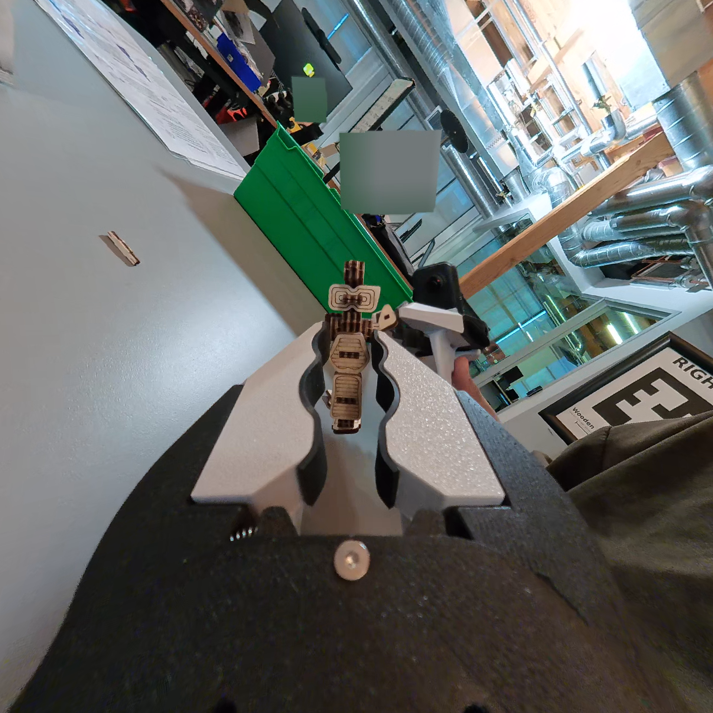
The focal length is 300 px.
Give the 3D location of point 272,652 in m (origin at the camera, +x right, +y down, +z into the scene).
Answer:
(-0.011, 0.040, 0.041)

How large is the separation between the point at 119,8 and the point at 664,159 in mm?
3795

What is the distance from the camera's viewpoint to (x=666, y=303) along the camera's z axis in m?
2.700

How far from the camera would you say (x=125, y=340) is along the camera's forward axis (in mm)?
140

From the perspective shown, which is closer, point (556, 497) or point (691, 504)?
point (556, 497)

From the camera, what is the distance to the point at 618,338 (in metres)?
3.555

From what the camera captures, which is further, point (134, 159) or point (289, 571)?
point (134, 159)

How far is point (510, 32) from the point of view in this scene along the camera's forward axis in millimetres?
3504

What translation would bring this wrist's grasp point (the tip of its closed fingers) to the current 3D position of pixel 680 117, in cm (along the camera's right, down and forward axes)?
(198.1, -145.1, 167.8)

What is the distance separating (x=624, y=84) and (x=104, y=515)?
313.3 cm

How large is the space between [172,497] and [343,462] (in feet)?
0.564

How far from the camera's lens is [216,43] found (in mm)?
2094

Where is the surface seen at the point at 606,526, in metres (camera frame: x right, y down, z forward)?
(0.218, 0.148, 0.260)

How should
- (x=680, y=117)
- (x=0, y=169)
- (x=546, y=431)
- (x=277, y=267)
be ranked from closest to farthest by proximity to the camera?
(x=0, y=169), (x=277, y=267), (x=680, y=117), (x=546, y=431)

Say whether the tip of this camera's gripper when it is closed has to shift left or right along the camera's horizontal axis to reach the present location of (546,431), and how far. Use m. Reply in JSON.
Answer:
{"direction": "right", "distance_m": 1.688}

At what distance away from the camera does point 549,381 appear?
4.490 meters

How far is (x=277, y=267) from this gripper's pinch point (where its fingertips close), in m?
0.251

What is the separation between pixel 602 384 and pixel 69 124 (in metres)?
0.892

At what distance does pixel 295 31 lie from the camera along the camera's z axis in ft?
15.125

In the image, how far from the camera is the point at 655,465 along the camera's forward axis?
0.895 ft

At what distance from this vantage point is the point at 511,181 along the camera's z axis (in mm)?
4494

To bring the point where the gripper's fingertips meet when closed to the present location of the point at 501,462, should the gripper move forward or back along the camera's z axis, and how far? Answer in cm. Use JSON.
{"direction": "back", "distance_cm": 8.1}

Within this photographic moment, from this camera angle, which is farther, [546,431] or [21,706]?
[546,431]

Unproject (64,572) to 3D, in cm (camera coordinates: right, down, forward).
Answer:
(-8.0, 5.9, 8.2)

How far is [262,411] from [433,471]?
4.8 centimetres

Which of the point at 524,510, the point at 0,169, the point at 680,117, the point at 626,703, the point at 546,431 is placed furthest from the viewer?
the point at 546,431

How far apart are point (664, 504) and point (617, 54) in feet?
9.492
